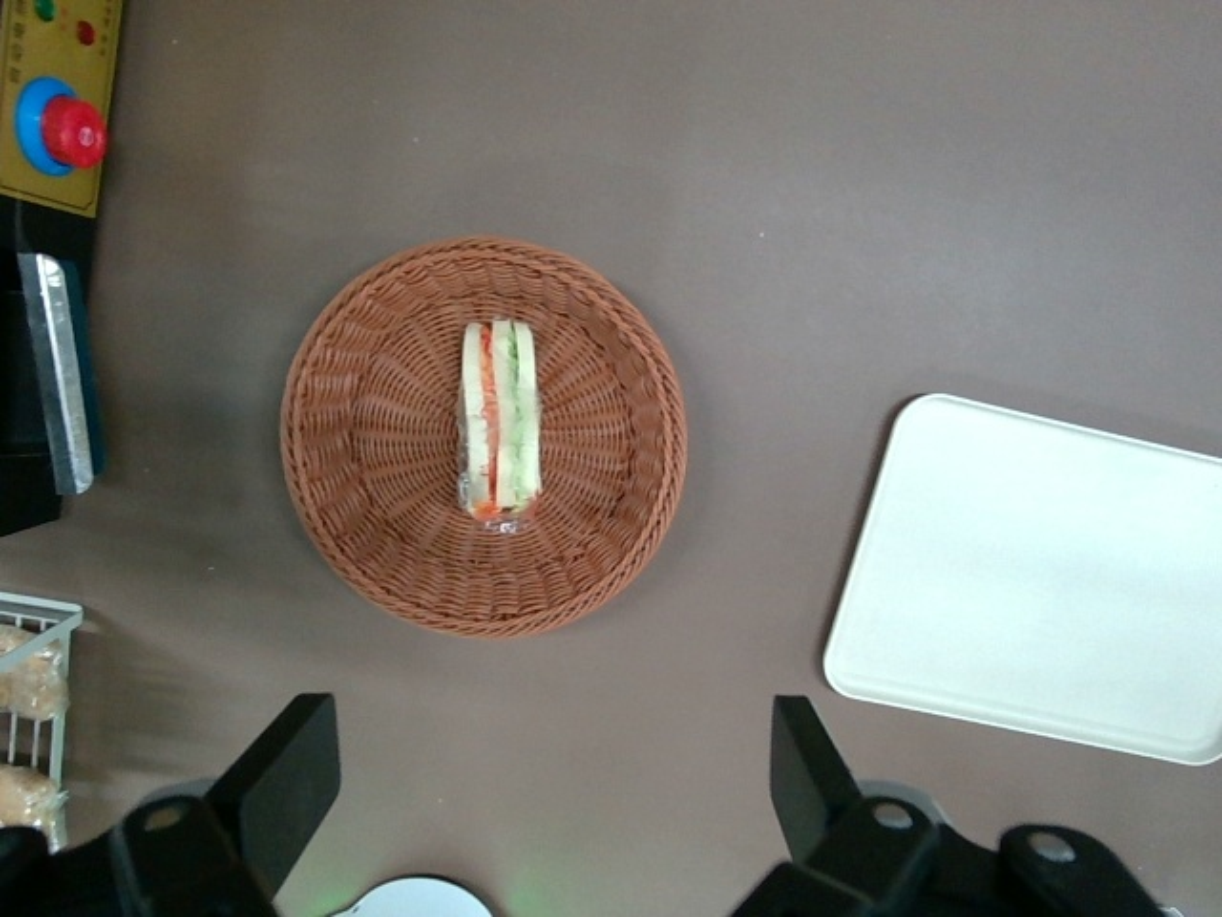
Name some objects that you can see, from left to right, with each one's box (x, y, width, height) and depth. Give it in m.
1. white wire basket: [0, 592, 84, 191]; 0.632 m
2. brown wicker basket: [281, 237, 406, 401]; 0.582 m
3. wrapped sandwich: [460, 319, 82, 214]; 0.536 m
4. white rectangular tray: [825, 395, 397, 369]; 0.618 m

